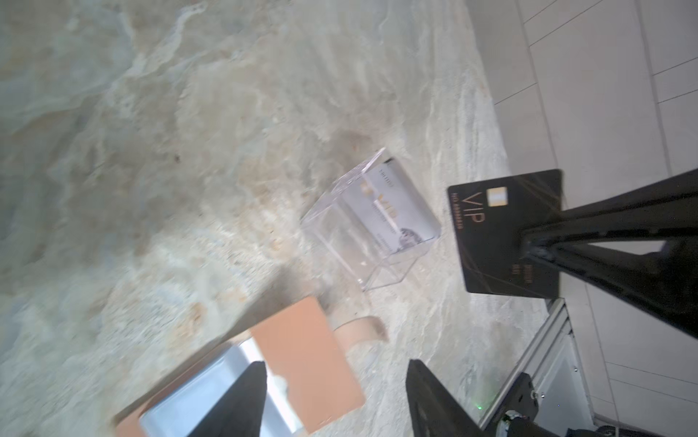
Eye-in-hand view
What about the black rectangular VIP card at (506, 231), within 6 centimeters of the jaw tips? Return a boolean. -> false
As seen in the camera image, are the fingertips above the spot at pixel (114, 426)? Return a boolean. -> True.
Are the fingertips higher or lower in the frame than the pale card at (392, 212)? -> Lower.
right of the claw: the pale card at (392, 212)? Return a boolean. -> true
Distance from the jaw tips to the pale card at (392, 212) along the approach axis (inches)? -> 6.6 inches.
